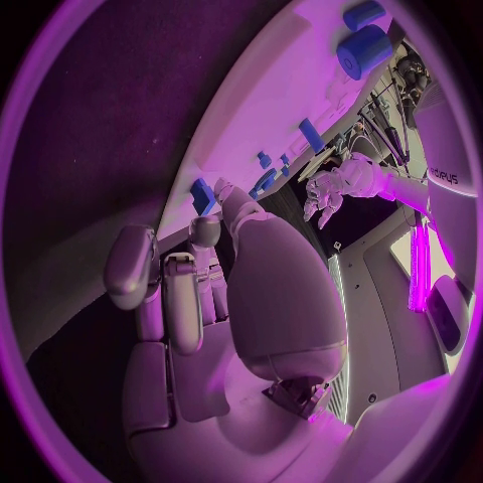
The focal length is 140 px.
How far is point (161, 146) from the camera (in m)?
0.074
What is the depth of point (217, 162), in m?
0.102
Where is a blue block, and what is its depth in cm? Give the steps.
Location: (203, 195)
Edge pixels: (195, 182), (209, 210)
Size in the image = √((209 − 195)² + (210 − 182)²) = 31 px
True size ≈ 2.7 cm
Depth = focal length × true size ÷ size in the image = 140 × 2.7 ÷ 31 = 12.2 cm
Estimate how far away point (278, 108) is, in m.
0.086
